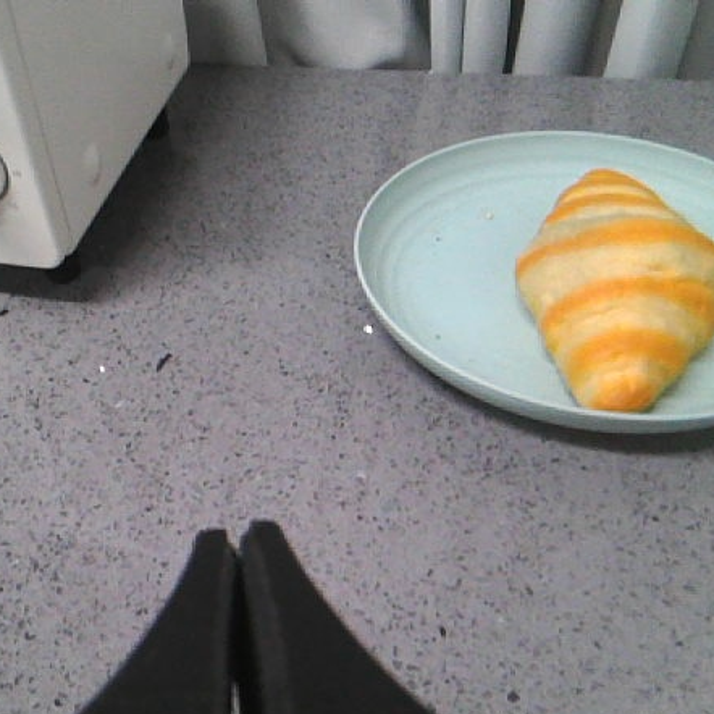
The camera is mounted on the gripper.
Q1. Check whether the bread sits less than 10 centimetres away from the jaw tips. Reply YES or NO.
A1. NO

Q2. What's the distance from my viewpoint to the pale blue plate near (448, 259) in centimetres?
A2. Approx. 38.6 centimetres

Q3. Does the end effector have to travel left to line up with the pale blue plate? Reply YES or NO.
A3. NO

